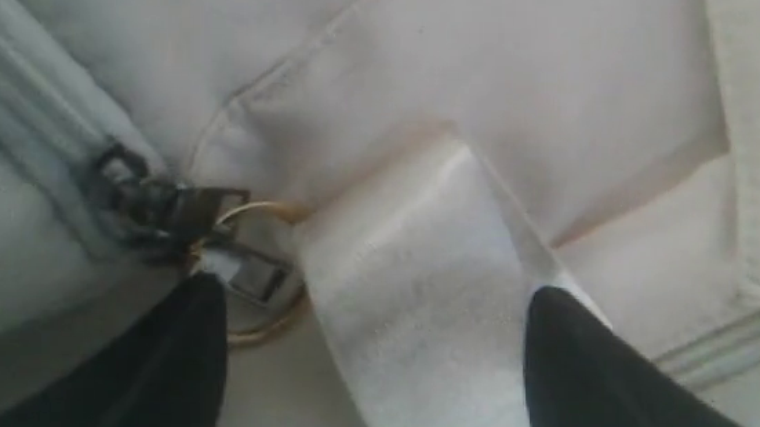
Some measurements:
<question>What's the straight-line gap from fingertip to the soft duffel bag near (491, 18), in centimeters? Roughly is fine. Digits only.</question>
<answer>6</answer>
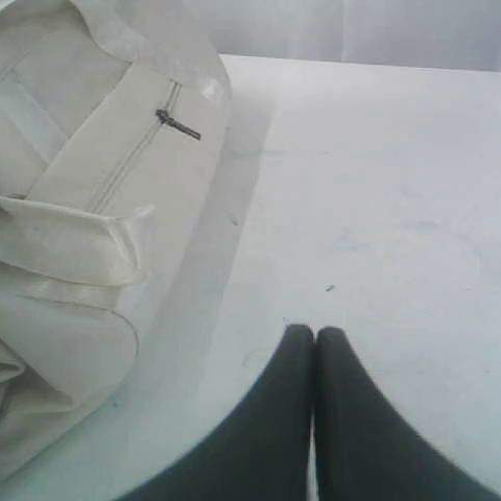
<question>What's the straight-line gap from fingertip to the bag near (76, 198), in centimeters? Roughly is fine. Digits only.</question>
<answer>22</answer>
